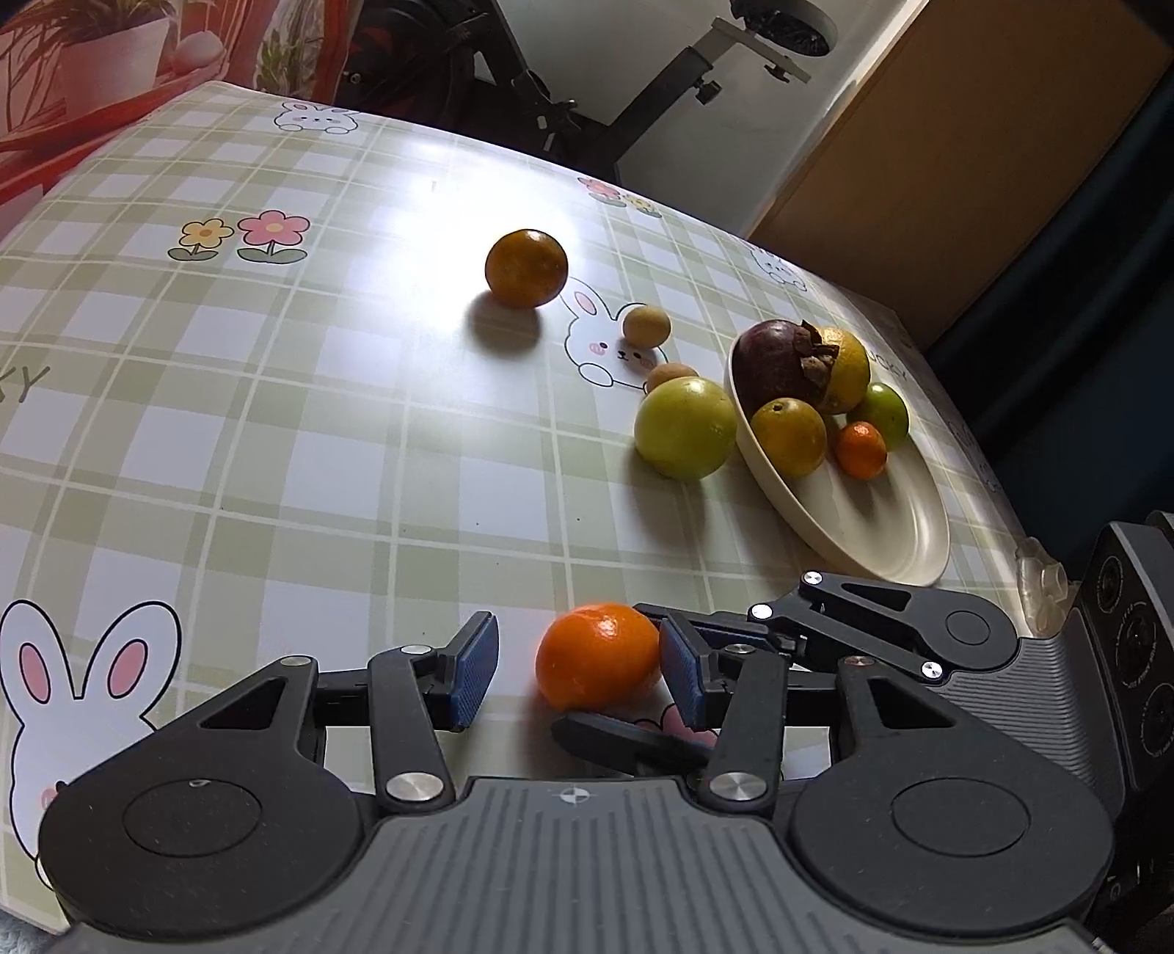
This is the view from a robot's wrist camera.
How wide does the large yellow-green round fruit at x=687, y=425 measure?
A: 4.5cm
B: 3.2cm
=> A
Judging from the image, how far is the cream oval plate at x=886, y=528 from the dull orange round fruit at x=601, y=650?
A: 38.3cm
B: 59.1cm
C: 91.1cm
D: 24.9cm
=> D
